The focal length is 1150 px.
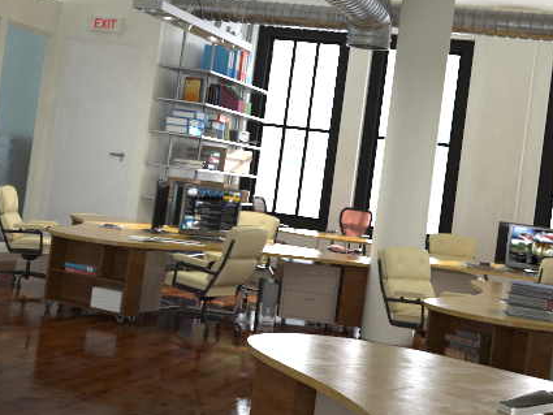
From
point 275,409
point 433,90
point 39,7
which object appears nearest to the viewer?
point 275,409

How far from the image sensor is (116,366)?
8.24m

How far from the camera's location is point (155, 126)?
617 inches

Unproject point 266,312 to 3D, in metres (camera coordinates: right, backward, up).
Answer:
(-0.12, -11.73, -1.05)

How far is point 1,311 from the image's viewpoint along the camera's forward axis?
32.8 ft

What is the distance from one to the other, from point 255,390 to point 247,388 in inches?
116

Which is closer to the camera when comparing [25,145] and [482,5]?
[25,145]

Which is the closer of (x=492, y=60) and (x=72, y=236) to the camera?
(x=72, y=236)

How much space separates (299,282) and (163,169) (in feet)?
15.9

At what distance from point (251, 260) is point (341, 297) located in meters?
1.64

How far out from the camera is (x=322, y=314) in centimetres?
1191

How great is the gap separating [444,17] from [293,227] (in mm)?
7780

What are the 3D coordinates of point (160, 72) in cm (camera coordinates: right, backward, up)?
(-158, -1558, 184)

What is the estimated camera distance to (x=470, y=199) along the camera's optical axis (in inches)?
707

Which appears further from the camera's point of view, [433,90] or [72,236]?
[433,90]

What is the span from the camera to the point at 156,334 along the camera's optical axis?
9.96m

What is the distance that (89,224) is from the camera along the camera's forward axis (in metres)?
11.8

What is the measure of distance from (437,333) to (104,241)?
10.0 ft

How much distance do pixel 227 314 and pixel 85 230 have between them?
6.60ft

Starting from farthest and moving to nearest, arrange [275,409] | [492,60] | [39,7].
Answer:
[492,60] > [39,7] > [275,409]

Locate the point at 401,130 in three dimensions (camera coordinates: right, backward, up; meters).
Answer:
(1.22, -11.56, 0.77)

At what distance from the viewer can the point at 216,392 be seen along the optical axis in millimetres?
7850

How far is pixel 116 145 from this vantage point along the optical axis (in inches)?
612
